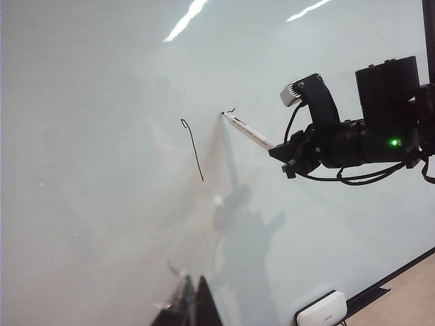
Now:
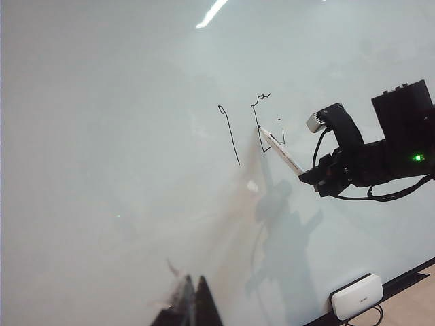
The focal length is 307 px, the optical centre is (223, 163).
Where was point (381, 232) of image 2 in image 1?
[344, 248]
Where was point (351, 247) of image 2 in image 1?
[316, 264]
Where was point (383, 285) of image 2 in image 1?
[347, 302]
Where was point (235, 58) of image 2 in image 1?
[202, 73]
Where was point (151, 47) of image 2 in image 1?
[114, 58]
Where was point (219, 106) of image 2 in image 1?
[182, 120]
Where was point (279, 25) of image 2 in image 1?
[246, 43]
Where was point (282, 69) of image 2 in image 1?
[249, 86]
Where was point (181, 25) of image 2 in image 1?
[146, 37]
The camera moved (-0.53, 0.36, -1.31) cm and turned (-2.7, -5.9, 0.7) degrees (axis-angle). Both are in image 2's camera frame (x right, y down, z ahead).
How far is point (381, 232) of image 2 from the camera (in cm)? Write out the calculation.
In image 1: (344, 248)
Lens distortion: small
Corrected for the turn = (344, 248) rotated by (2.7, 5.9, -0.7) degrees = (381, 235)
Parallax in y = 235 - 232 = 3 px, too small to triangulate
Estimated depth: about 72.0 cm
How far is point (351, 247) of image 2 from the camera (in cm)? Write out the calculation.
In image 1: (316, 264)
Lens distortion: small
Corrected for the turn = (316, 264) rotated by (2.7, 5.9, -0.7) degrees = (351, 250)
Parallax in y = 250 - 247 = 3 px, too small to triangulate
Estimated depth: about 69.7 cm
